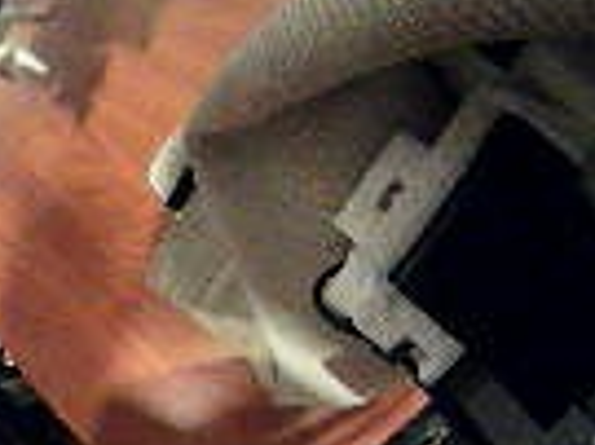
farther object (the table seen at (72, 191) | the point at (85, 28)) = The point at (85, 28).
closest to lens, the point at (33, 121) or the point at (235, 372) = The point at (235, 372).
the point at (68, 112) camera range = 28 centimeters.
the point at (204, 350) depth (from camera) = 24 centimeters.
